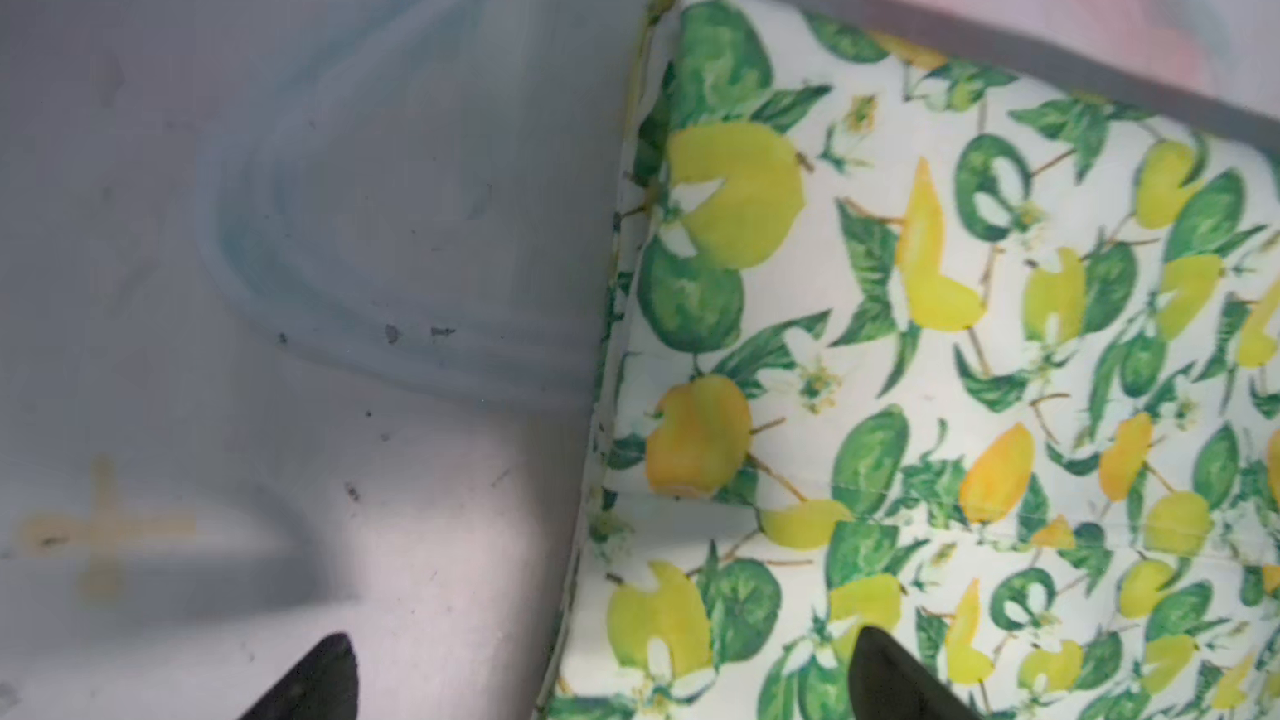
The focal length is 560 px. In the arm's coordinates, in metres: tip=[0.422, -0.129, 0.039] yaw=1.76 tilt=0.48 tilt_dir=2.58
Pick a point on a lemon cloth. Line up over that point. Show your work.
Lemon cloth: pixel (1010, 354)
Spot straight below the gripper: (578, 609)
Gap right in the image ≈ 0.100 m
Gap up in the image ≈ 0.040 m
Image right, in the arm's axes = (cos(yaw), sin(yaw)) = (cos(1.76), sin(1.76)) = (-0.188, 0.982)
Image up, in the arm's axes = (-sin(yaw), cos(yaw)) = (-0.982, -0.188)
Move = gap right × image right + gap up × image up = 0.100 × (-0.188, 0.982) + 0.040 × (-0.982, -0.188) = (-0.058, 0.091) m
Target = tip + move = (0.422, -0.129) + (-0.058, 0.091) = (0.364, -0.038) m
Length of the move = √((-0.058)² + 0.091²) = 0.108 m
Already lined up (within 0.02 m)? 0.108 ≥ 0.02, so no
